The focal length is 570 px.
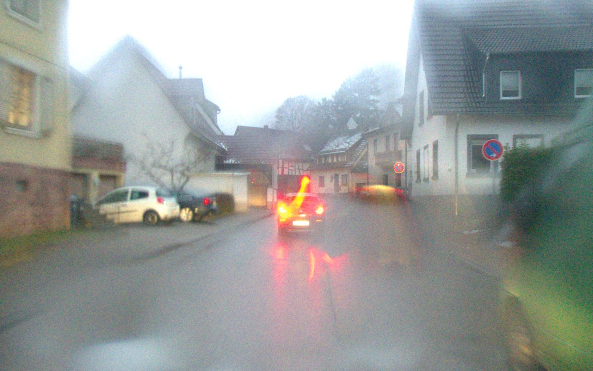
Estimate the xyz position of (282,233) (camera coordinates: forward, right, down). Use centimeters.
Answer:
(1865, -48, 150)

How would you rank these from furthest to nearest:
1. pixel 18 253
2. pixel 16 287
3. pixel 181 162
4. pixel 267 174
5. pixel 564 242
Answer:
1. pixel 267 174
2. pixel 181 162
3. pixel 18 253
4. pixel 16 287
5. pixel 564 242

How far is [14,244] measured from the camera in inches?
474

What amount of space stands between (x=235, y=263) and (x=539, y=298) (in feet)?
25.9

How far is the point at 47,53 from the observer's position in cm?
1552

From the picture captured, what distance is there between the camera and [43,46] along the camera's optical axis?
15.3 meters

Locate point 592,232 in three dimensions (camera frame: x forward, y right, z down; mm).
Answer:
(3627, 1865, 281)

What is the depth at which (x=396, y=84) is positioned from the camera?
1297 inches

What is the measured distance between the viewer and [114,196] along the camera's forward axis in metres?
20.7

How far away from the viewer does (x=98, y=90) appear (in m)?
33.8

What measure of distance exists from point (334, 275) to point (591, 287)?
6.95 meters

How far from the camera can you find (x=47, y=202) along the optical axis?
1546cm

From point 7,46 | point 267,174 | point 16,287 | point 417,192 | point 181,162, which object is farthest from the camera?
point 267,174

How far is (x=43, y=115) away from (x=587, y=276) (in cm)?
1474

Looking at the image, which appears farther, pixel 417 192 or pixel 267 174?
pixel 267 174

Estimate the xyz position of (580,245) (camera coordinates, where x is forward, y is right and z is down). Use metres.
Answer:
(3.77, 1.87, 0.38)

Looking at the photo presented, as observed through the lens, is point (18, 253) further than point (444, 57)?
No

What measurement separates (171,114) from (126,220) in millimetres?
14057

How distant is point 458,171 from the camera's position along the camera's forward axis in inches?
913

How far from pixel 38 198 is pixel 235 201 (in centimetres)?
1841

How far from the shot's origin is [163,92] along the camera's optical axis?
33.7 m

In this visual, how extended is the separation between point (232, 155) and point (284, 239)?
28.6 metres

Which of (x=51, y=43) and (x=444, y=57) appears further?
(x=444, y=57)
